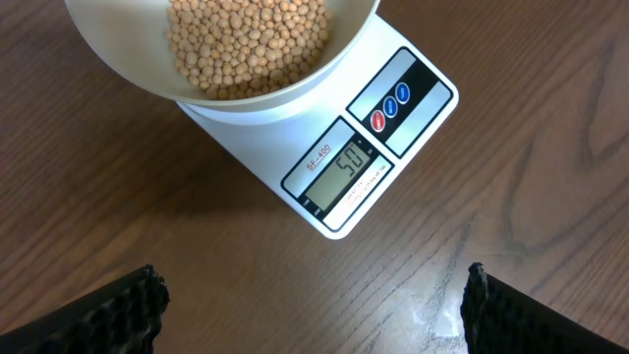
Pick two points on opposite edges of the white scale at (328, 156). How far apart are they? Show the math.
True size ≈ 15.3 cm
Edge pixels: (257, 175), (389, 26)
Size in pixels = √((389 − 257)² + (175 − 26)²) = 199 px
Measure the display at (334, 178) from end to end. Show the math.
True size ≈ 5.2 cm
Edge pixels: (314, 202), (361, 150)
Size in pixels = √((361 − 314)² + (202 − 150)²) = 70 px
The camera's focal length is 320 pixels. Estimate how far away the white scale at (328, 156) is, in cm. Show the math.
Depth = focal length × true size ÷ size in pixels = 320 × 15.3 ÷ 199 = 24.6 cm
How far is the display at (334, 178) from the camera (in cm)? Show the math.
Depth = focal length × true size ÷ size in pixels = 320 × 5.2 ÷ 70 = 23.8 cm
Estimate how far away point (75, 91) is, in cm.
25.9
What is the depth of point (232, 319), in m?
0.242
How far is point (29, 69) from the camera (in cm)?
26.1
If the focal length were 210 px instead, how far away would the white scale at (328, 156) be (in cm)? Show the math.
Depth = focal length × true size ÷ size in pixels = 210 × 15.3 ÷ 199 = 16.1 cm
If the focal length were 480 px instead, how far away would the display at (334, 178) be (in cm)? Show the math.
Depth = focal length × true size ÷ size in pixels = 480 × 5.2 ÷ 70 = 35.7 cm
